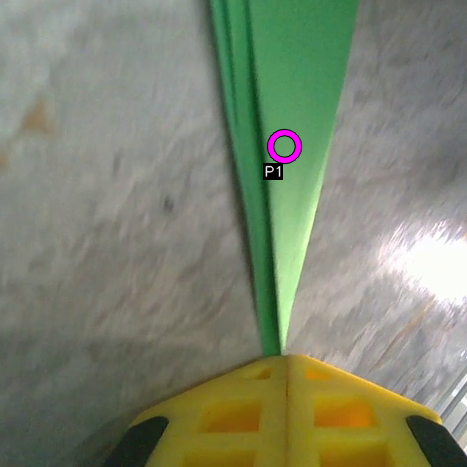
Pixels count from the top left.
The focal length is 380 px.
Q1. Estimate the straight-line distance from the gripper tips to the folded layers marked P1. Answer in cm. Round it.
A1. ~6 centimetres

